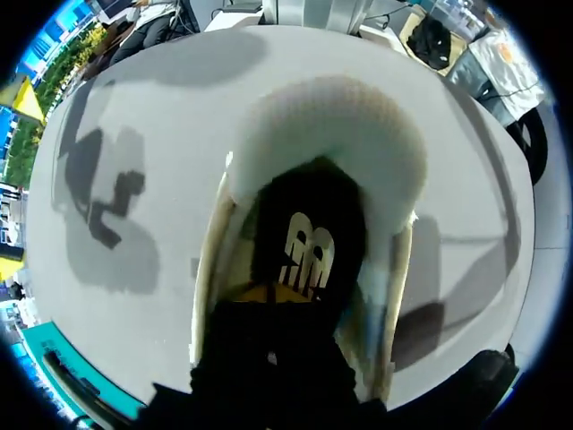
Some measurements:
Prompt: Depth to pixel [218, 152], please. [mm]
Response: About 151 mm

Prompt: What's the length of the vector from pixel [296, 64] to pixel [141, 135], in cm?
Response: About 18.9 cm

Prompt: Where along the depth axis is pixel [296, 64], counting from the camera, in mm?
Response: About 160 mm

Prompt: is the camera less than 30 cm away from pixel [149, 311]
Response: Yes

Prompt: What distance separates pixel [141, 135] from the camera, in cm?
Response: About 15.4 cm

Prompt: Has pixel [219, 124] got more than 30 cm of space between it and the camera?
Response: No

